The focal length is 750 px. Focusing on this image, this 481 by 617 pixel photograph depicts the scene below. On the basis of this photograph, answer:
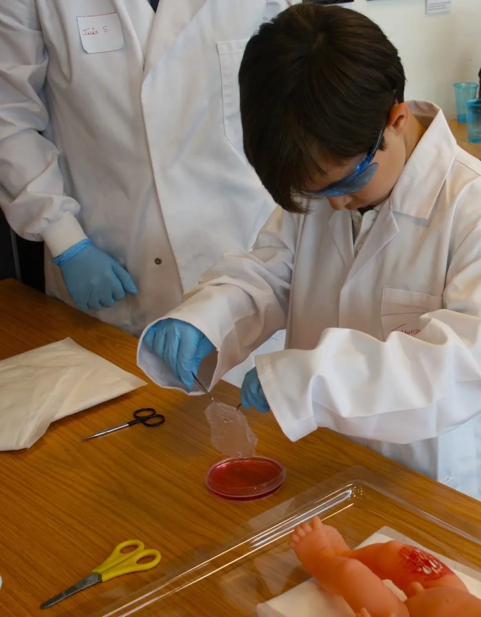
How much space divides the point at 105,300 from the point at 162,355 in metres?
0.45

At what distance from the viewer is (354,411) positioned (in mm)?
870

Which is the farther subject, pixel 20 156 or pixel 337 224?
pixel 20 156

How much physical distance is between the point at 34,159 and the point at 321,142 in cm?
87

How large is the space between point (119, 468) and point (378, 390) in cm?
39

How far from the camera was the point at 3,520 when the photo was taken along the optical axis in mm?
946

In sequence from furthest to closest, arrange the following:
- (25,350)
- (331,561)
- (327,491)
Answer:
(25,350), (327,491), (331,561)

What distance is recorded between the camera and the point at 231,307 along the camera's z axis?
1.17 m

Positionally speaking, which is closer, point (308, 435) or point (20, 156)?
point (308, 435)

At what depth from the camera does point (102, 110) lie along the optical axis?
4.92 ft

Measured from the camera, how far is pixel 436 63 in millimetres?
2840

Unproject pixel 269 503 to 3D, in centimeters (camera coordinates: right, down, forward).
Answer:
(4, 24, 94)

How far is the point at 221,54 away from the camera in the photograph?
4.82 feet

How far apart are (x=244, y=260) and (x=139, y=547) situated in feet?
1.75

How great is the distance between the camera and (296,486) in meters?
0.96

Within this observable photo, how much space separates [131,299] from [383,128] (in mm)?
854

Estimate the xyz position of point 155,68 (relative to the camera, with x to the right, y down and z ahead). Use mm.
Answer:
(-165, -463, 1444)

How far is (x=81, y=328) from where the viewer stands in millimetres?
1498

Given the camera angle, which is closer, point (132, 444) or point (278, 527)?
point (278, 527)

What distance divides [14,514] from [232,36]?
998mm

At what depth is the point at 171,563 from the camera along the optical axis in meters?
0.84

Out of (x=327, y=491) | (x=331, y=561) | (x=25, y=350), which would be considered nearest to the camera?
(x=331, y=561)

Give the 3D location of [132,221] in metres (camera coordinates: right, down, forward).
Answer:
(-0.22, -0.18, 1.55)
